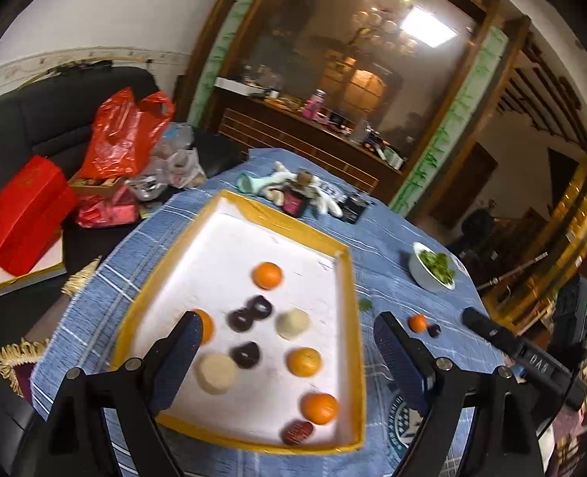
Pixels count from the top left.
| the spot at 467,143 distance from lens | 106.4 cm |
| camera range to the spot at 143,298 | 17.9 cm |
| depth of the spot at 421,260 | 52.4 cm |
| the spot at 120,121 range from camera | 55.3 cm |
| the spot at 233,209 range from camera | 37.3 cm |
